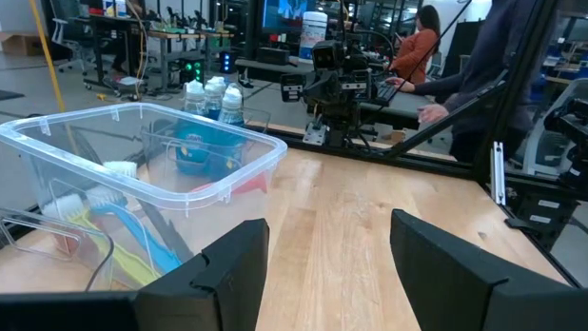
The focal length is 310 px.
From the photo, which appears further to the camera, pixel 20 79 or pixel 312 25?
pixel 20 79

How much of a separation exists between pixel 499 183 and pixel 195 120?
64.3cm

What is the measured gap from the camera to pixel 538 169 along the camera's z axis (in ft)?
6.865

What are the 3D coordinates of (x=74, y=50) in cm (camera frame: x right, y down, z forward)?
(-344.6, -180.2, 484.5)

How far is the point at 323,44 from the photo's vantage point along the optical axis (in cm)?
59.7

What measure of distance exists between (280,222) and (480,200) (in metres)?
0.451

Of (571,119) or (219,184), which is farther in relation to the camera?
(571,119)

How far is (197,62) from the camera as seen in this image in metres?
4.948

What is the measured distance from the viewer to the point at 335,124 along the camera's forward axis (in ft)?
2.539

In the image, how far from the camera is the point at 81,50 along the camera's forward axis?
4741 mm

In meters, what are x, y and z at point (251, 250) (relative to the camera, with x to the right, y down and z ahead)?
(-0.011, 0.023, 0.082)

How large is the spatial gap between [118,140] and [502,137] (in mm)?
780

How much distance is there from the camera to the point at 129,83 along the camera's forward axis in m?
4.142

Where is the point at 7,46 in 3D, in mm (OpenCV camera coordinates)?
(-4487, -1868, 4849)

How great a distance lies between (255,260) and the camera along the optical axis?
0.283 feet

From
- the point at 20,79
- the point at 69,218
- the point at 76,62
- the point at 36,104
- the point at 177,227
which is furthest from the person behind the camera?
the point at 76,62

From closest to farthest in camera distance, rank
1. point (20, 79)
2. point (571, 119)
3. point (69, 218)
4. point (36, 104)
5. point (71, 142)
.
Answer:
point (69, 218) → point (71, 142) → point (571, 119) → point (36, 104) → point (20, 79)

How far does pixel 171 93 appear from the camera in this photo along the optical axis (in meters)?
4.332

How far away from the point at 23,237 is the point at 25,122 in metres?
0.149

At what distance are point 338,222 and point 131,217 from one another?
0.314 m

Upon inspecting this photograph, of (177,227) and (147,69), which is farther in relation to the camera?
(147,69)

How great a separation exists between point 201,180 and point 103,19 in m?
4.251

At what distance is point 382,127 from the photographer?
1149 millimetres
